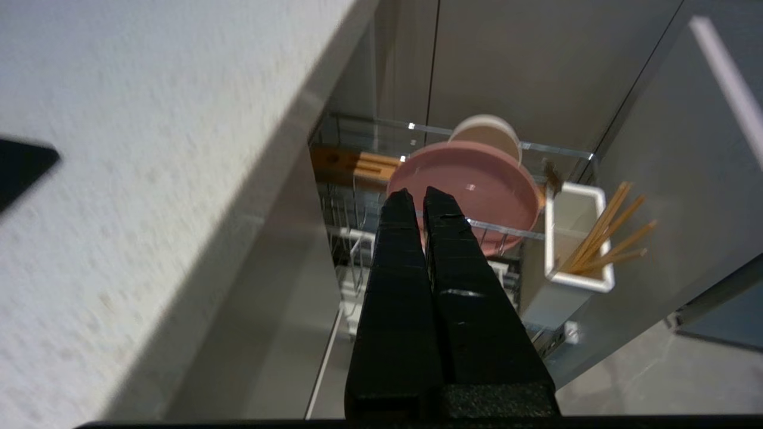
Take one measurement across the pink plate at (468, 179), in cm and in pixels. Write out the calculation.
Actual span ~ 17.3 cm
Endpoints: (398, 167), (536, 192)
Span in the image = sqrt((536 - 398)**2 + (192 - 167)**2) = 140 px
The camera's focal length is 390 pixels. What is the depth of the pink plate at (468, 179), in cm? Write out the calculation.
Depth = focal length * actual span / span in the image = 390 * 17.3 / 140 = 48.2 cm
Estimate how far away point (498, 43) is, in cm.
58.8
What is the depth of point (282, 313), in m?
0.355
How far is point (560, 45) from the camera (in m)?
0.567
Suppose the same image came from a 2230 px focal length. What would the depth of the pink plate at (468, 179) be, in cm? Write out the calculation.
Depth = focal length * actual span / span in the image = 2230 * 17.3 / 140 = 275.6 cm
